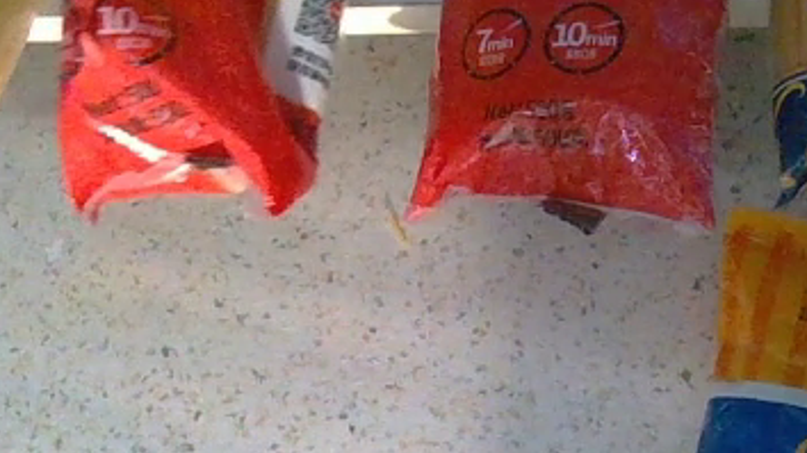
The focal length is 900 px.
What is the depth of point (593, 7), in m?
0.230
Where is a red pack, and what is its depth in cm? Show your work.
Pixel: (575, 94)
Opposite edges: (440, 37), (713, 54)
Apparent size = √((713 − 440)² + (54 − 37)²) = 274 px
Physical size ≈ 7.4 cm
Distance from the camera = focal length × physical size ÷ apparent size = 900 × 7.4 ÷ 274 = 24.3 cm
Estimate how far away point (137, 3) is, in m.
0.213
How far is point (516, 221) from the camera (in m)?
0.320
